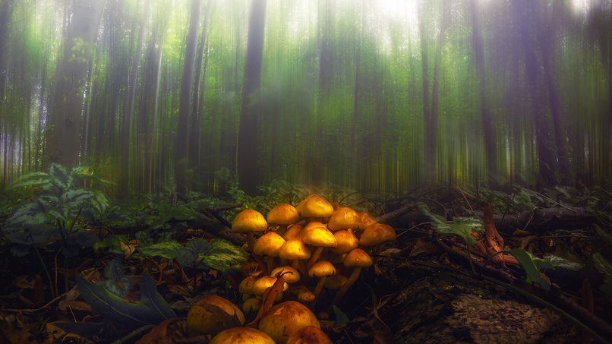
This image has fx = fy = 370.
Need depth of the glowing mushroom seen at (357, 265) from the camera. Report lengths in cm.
32.9cm, roughly.

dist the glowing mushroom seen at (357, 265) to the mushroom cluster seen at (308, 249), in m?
Somewhere around 0.046m.

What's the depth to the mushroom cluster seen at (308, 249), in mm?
That's 342mm.

